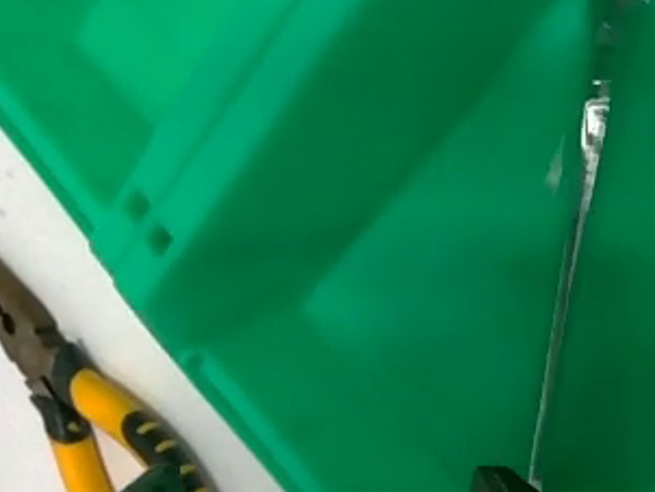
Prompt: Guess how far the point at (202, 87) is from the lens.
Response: Looking through the camera, the point at (202, 87) is about 0.17 metres away.

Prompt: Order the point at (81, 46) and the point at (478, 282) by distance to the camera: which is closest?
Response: Comparing the point at (81, 46) with the point at (478, 282), the nearer to the camera is the point at (478, 282).

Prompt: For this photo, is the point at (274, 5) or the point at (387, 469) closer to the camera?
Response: Comparing the point at (274, 5) and the point at (387, 469), the smaller distance from the camera belongs to the point at (274, 5).

